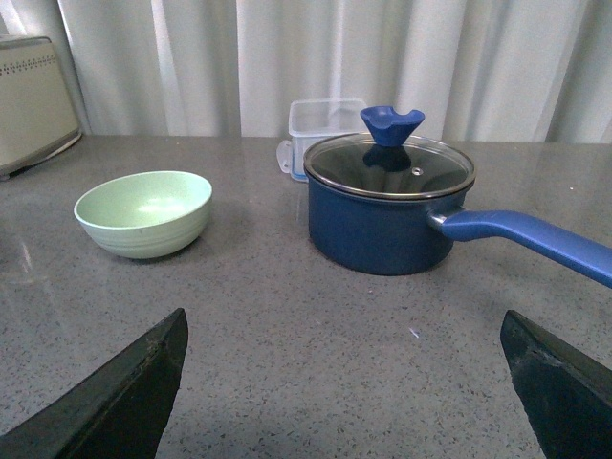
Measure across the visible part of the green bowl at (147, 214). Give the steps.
Actual size ≈ 11.4 cm
Edges: (82, 226), (209, 205)
Apparent size = sqrt((209 - 82)^2 + (226 - 205)^2) = 129 px
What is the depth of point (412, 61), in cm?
65.6
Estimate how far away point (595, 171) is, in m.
0.60
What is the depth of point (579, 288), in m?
0.35
